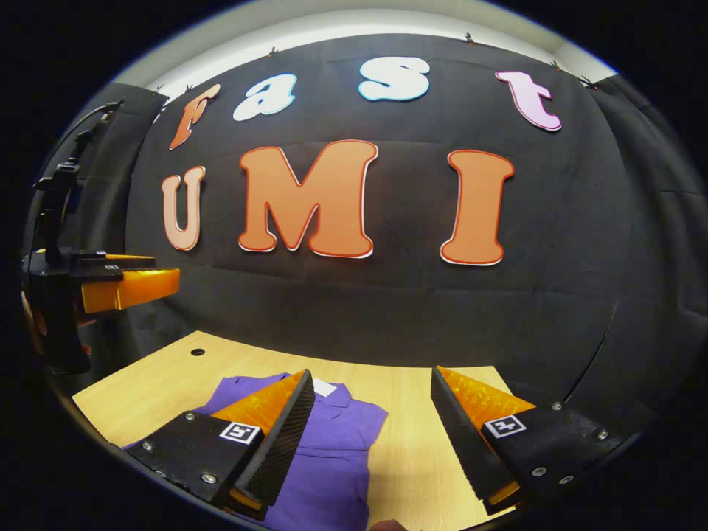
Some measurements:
Quick one: depth of pixel (261, 271)? Roughly is fine. 588 mm.
300 mm — is pixel (234, 234) closer than that to the camera? True or false? False.
What distance separates pixel (375, 362) from the camera? Roughly is fine. 653 mm.
distance from camera to pixel (368, 223)? Roughly is fine. 497 mm.
